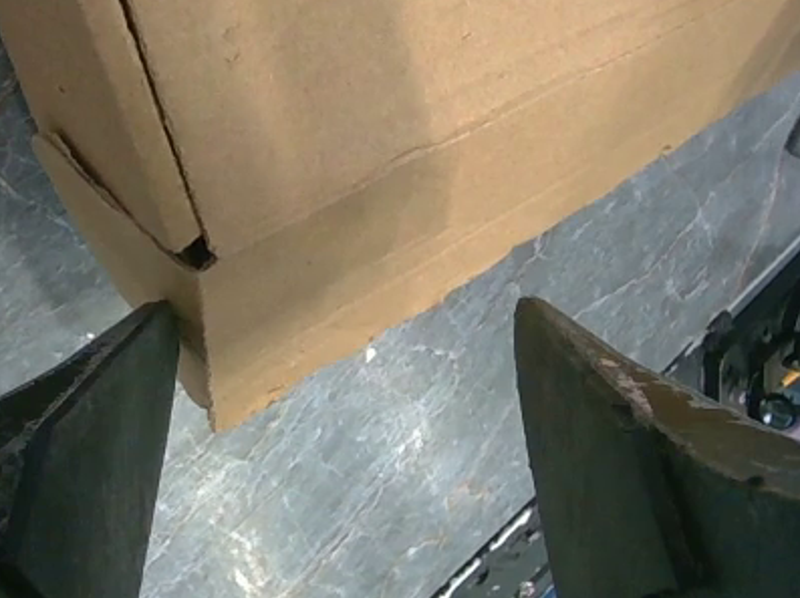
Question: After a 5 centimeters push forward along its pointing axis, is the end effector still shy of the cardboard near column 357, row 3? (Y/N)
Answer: N

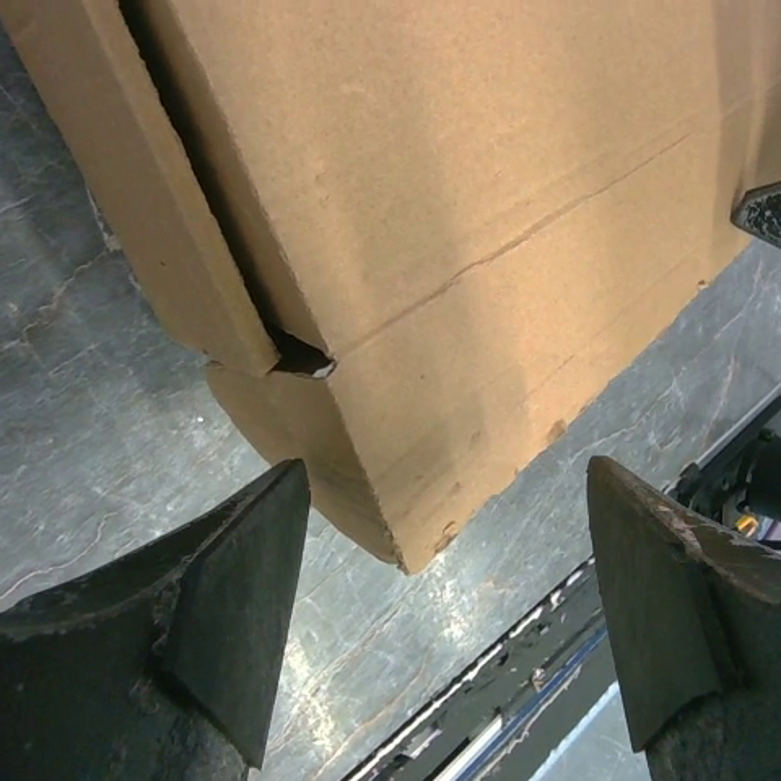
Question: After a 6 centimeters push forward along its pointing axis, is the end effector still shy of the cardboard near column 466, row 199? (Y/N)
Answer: N

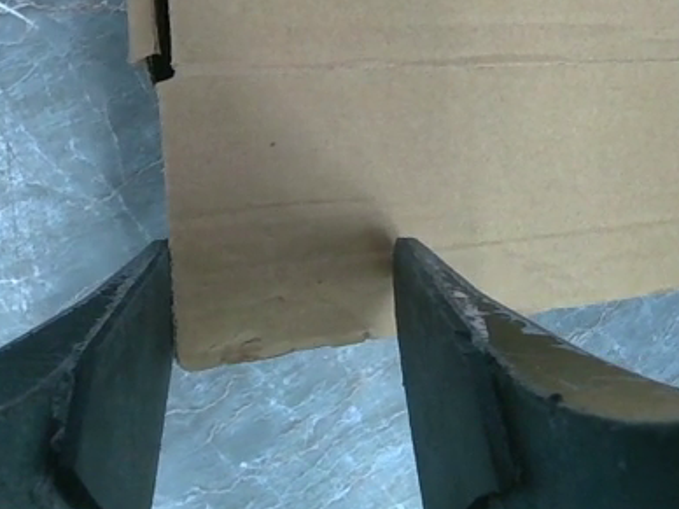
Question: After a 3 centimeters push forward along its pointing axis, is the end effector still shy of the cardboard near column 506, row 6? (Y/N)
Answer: Y

